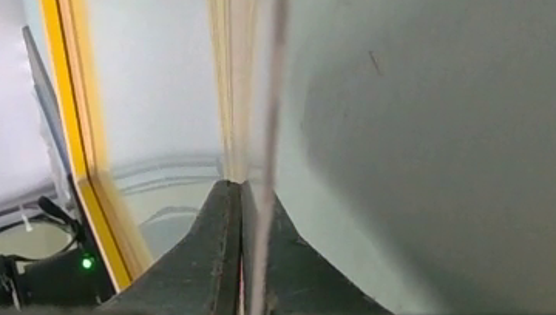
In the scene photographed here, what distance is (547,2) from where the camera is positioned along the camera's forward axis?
0.074 meters

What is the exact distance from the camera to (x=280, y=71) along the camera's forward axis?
0.476ft

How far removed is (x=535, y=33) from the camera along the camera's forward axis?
0.077 metres

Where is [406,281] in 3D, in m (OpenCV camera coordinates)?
(0.023, 0.022, 0.123)

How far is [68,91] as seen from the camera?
1.273 ft

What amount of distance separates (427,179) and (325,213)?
0.042m

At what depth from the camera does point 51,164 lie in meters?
0.888

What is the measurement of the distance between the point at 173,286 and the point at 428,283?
0.162 feet

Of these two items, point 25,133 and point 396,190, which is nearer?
point 396,190

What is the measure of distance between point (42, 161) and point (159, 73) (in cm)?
71.8

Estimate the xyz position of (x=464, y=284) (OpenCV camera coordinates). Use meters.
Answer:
(0.029, 0.020, 0.107)

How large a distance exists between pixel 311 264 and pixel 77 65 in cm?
30.8

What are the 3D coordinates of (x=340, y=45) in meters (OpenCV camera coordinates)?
(0.011, -0.020, 0.119)

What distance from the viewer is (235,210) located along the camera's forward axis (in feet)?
0.397

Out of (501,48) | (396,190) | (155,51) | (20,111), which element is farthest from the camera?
(20,111)

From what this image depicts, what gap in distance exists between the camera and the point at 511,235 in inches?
3.66

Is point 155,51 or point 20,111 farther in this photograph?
point 20,111

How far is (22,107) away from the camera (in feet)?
2.666

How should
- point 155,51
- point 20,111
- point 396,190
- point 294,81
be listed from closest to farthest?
point 396,190 → point 294,81 → point 155,51 → point 20,111

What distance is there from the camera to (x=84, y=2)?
0.326 m

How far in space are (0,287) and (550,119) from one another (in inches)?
20.28
